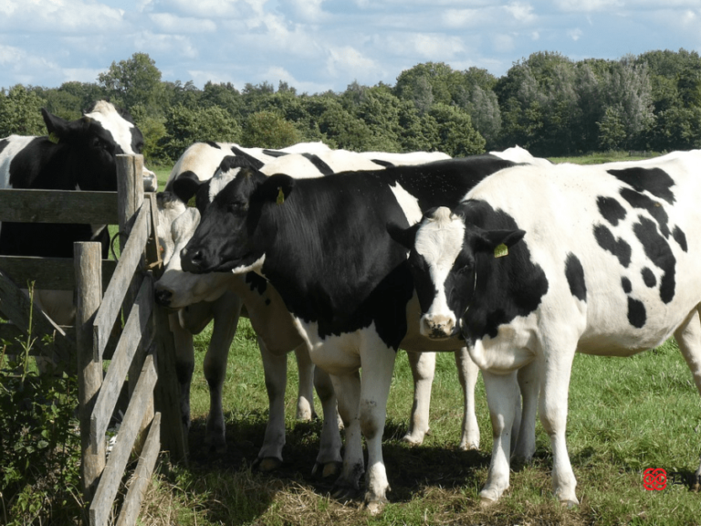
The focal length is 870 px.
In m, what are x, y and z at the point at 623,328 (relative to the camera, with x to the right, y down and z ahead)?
(1.93, 0.46, 6.09)

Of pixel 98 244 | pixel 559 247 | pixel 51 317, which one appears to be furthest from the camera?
pixel 51 317

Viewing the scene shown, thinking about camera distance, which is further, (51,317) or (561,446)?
(51,317)

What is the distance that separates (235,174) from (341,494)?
240cm

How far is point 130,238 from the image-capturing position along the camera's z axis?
17.2 feet

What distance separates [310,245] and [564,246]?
176cm

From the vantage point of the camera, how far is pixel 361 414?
608 centimetres

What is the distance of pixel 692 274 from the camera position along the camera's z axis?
6310 mm

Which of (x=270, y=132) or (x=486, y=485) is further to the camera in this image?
(x=270, y=132)

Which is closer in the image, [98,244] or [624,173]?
[98,244]

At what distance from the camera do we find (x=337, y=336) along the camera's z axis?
240 inches

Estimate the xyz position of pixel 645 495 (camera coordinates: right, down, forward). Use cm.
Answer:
(200, 157, 585)

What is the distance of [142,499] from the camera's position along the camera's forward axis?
556cm

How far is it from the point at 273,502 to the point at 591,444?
8.85 ft

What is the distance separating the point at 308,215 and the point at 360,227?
38 centimetres

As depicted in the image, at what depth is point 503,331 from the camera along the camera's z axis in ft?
18.7

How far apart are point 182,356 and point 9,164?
2.30 meters

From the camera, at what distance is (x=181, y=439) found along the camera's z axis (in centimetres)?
644

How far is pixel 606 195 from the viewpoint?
633 cm

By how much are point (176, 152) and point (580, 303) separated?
208ft

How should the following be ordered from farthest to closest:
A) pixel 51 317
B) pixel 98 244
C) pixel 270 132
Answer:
pixel 270 132 > pixel 51 317 > pixel 98 244

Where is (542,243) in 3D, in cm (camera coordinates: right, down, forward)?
(130, -13, 583)

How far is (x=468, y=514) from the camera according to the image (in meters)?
5.70
